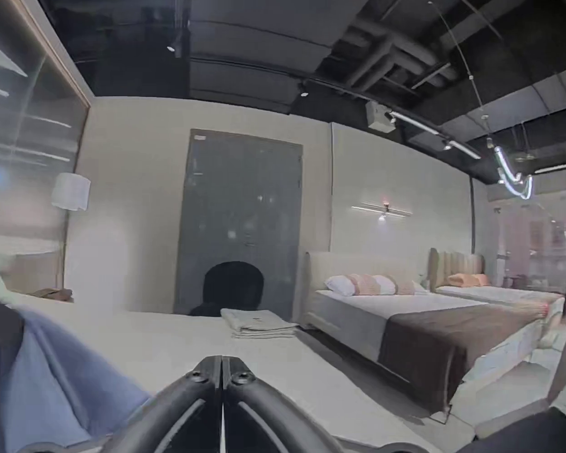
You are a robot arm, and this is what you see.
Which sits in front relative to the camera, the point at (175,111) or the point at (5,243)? the point at (5,243)
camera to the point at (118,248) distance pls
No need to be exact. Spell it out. eight feet
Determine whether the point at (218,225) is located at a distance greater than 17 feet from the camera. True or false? false
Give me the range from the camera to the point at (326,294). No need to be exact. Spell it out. nine feet
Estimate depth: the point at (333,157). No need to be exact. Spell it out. eleven feet
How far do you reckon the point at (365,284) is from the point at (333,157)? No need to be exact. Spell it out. six feet
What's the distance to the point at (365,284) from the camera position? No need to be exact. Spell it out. nine feet
